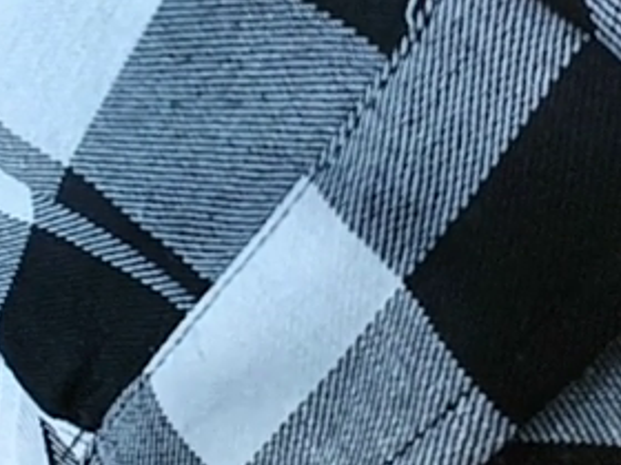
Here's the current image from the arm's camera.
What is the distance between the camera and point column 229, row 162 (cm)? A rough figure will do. It's about 10 centimeters away.
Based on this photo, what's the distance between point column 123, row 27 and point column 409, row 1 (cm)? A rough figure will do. About 4 centimeters, straight-line.
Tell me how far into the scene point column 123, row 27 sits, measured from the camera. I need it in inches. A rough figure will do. 4 inches from the camera.
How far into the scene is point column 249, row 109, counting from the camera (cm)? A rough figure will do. Point column 249, row 109 sits about 10 centimeters away.
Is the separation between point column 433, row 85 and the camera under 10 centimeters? Yes.
